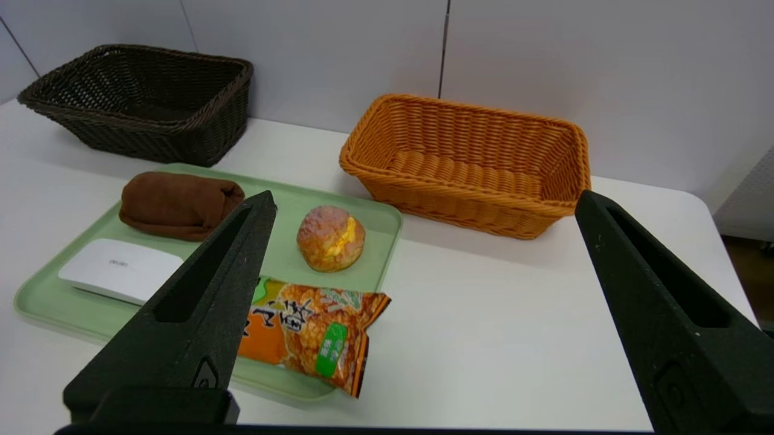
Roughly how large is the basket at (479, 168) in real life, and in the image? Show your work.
Real size ≈ 28.8 cm
Edges: (346, 143), (588, 188)
Size in pixels = √((588 − 346)² + (188 − 143)²) = 246 px
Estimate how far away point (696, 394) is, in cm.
6.8
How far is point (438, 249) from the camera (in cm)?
48.7
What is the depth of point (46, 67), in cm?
74.9
